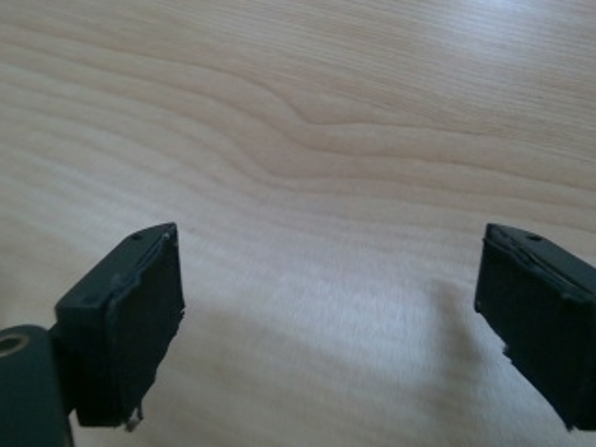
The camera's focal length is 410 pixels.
Query: I need to know if the point at <451, 30> is closer than 10 centimetres to the camera.
A: Yes
B: No
Result: B
Query: Which is closer: the point at <73, 311>, the point at <520, 66>?
A: the point at <73, 311>
B: the point at <520, 66>
Result: A
Query: Estimate, in the real 3D scene, the distance from the point at <477, 332> to the point at <73, 311>.
A: 56 centimetres
B: 10 centimetres
C: 18 centimetres
D: 31 centimetres
Result: B
Query: Depth estimate for the point at <23, 60>, please.
A: 33 centimetres
B: 17 centimetres
Result: B
Query: How long would a straight line from the point at <520, 66> to the point at <23, 60> be?
A: 20 centimetres
B: 10 centimetres
Result: A
Query: Tell me the distance between the point at <475, 397> and the point at <92, 287>.
A: 9 centimetres
B: 4 centimetres
C: 6 centimetres
Result: A
Query: Depth of the point at <92, 287> from the viewer?
A: 7 centimetres
B: 13 centimetres
C: 26 centimetres
Result: A
